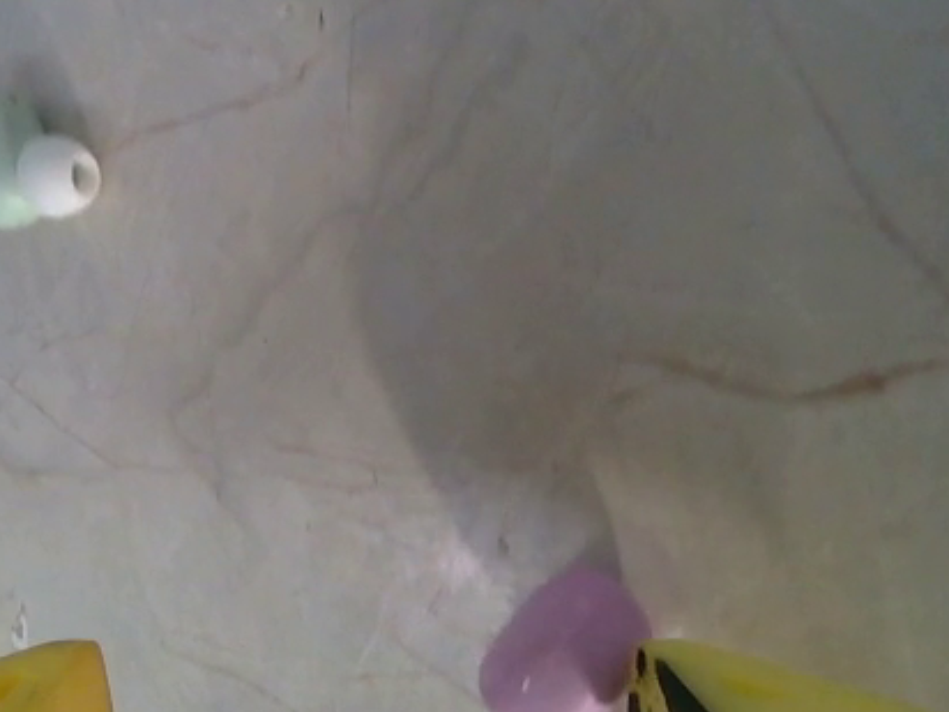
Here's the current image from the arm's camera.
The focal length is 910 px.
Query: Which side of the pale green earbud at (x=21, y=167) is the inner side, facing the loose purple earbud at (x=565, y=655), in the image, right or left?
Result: Right.
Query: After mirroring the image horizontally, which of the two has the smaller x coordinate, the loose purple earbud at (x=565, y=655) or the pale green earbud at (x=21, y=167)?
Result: The loose purple earbud.
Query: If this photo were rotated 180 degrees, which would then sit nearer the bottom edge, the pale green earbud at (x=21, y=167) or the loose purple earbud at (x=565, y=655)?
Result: The pale green earbud.
